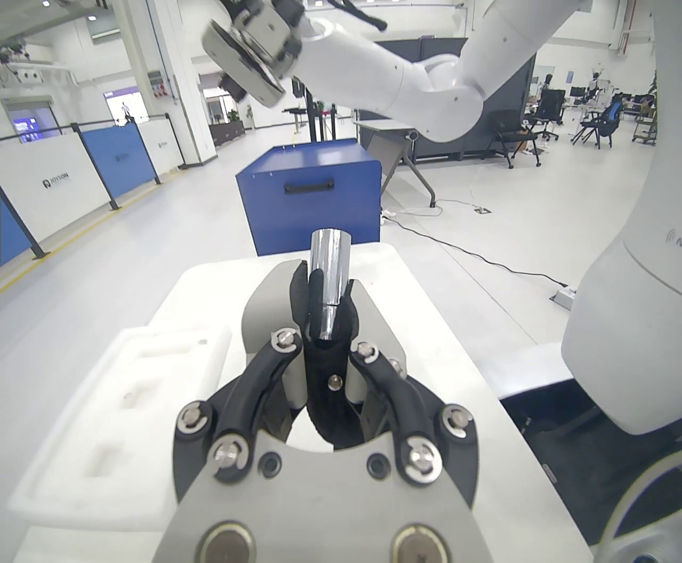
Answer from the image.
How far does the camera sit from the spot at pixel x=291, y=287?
I'd estimate 11.1 cm.
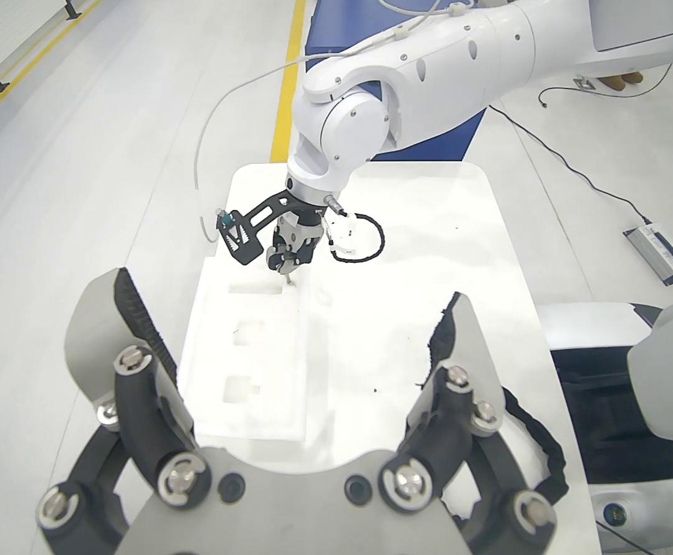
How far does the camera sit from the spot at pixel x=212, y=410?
I'd estimate 41.4 cm.
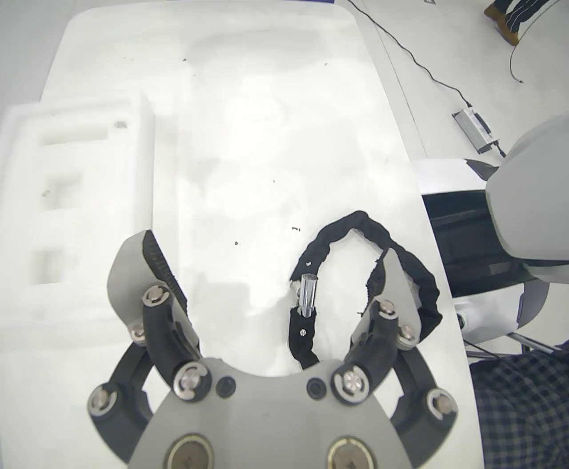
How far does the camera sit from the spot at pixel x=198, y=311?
I'd estimate 25.5 cm.
